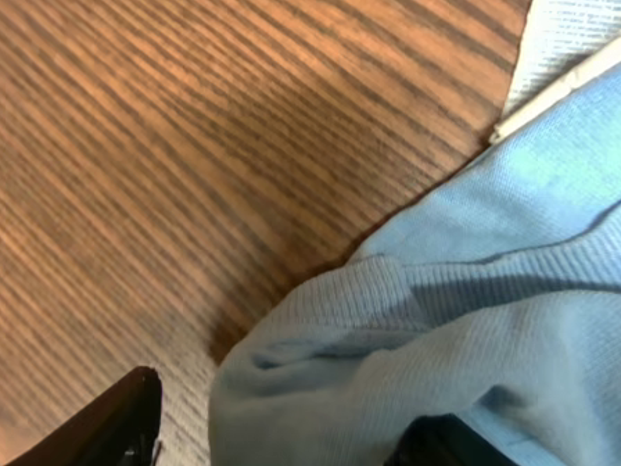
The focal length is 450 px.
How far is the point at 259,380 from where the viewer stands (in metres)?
0.103

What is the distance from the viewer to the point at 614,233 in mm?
101

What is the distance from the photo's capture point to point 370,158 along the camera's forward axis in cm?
10.9

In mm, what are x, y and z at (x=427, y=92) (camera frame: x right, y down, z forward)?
(27, -33, 107)

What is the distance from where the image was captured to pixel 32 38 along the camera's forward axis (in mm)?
118

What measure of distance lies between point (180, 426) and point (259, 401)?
0.087ft

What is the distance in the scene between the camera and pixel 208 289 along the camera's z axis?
0.113 meters

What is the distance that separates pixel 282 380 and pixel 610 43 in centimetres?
10.4

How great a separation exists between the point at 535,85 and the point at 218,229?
81 millimetres

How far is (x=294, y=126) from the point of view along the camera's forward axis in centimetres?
11.0

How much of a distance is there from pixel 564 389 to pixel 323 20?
0.099 meters

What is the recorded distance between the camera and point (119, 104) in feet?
0.378

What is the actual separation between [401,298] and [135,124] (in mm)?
80

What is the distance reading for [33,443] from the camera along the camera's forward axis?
0.118 metres

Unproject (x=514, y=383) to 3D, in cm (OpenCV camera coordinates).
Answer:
(4.2, 3.1, 9.6)

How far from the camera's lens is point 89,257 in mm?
116

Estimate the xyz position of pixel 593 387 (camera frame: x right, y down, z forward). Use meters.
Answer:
(0.060, 0.033, 0.100)

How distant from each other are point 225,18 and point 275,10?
1.3 centimetres
